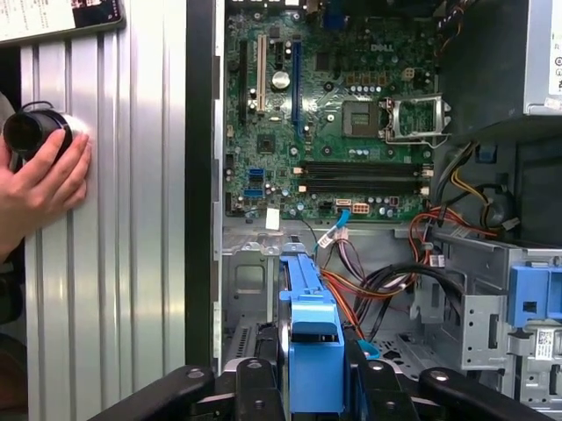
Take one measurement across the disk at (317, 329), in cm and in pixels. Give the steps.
Physical size: about 2.6 cm
Edge pixels: (279, 329), (342, 329)
Apparent size = 342 - 279 = 63 px
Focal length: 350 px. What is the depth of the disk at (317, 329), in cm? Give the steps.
Distance from the camera = focal length * physical size / apparent size = 350 * 2.6 / 63 = 14.4 cm
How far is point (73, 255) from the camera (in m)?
0.433
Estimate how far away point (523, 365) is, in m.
0.277
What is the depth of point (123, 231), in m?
0.429
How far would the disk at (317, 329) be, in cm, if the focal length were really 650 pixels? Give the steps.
Distance from the camera = focal length * physical size / apparent size = 650 * 2.6 / 63 = 26.8 cm
